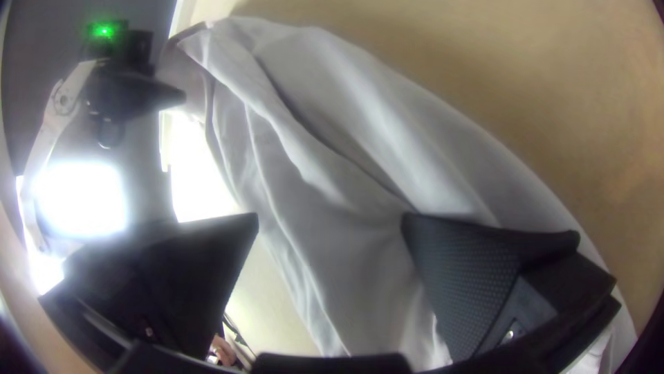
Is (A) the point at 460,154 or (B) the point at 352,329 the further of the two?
(B) the point at 352,329

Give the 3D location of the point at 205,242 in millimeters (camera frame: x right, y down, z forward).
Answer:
(-41, 27, 66)

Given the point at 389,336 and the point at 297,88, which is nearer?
the point at 389,336

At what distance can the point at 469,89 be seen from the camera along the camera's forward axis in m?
0.08

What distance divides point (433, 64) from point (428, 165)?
0.146 feet

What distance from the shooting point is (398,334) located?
3.84 inches

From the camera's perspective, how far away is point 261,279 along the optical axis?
0.22 metres

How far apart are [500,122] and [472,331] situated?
7.7 cm

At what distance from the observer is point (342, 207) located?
0.12m

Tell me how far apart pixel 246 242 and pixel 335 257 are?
44mm

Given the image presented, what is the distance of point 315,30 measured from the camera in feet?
0.42

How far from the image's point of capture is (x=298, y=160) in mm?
128

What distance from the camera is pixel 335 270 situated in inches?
4.39

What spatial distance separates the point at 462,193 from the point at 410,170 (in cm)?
2.4

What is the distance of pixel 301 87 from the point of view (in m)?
0.13

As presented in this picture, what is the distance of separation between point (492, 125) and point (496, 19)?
0.151 feet

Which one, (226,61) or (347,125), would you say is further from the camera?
(226,61)

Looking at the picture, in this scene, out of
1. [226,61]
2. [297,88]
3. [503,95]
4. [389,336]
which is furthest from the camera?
[226,61]

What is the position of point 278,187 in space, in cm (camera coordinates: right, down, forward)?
(-3.1, 1.6, 13.4)

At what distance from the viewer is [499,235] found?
0.163 ft

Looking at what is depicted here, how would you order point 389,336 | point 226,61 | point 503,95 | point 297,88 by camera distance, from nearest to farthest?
point 503,95
point 389,336
point 297,88
point 226,61

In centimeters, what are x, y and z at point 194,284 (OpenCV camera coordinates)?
(-4.3, 3.9, 5.7)

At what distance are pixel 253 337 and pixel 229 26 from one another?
0.42 metres
